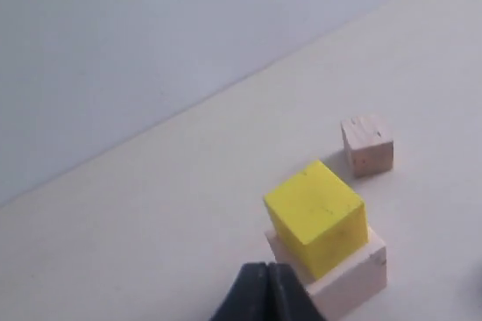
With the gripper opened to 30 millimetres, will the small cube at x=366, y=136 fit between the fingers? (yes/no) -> No
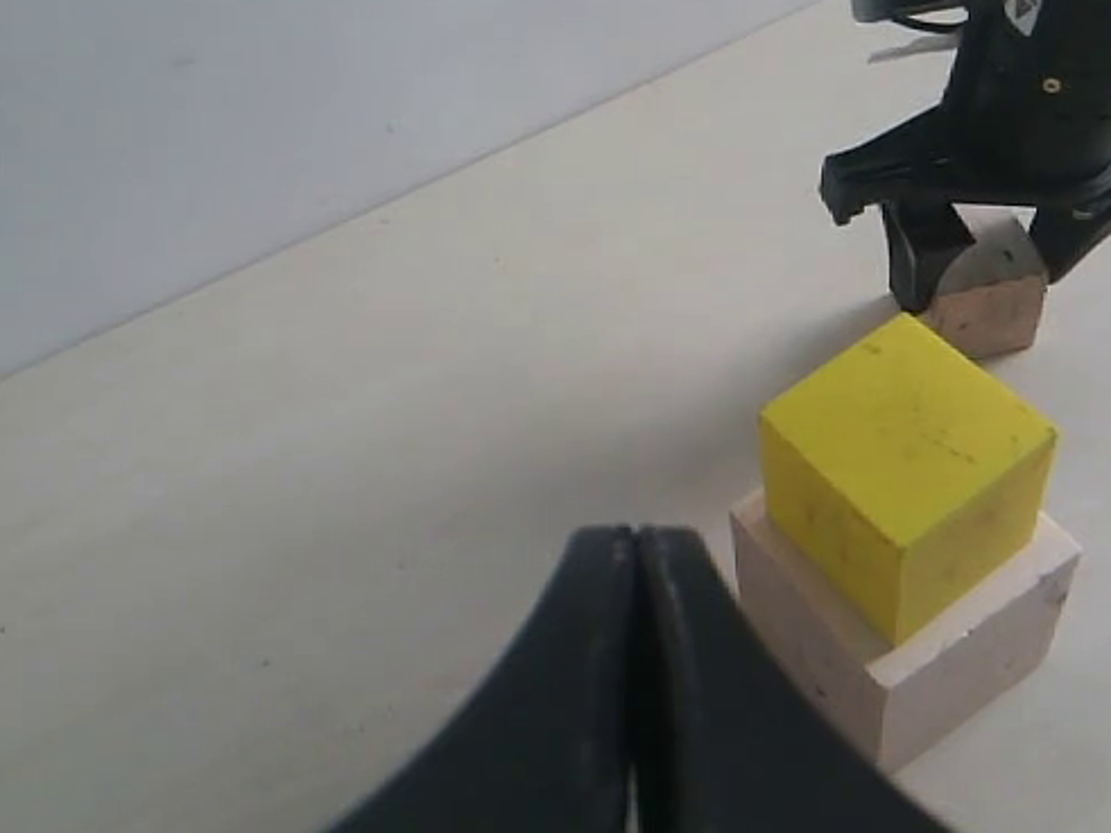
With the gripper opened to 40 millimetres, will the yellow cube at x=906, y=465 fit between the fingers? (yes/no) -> No
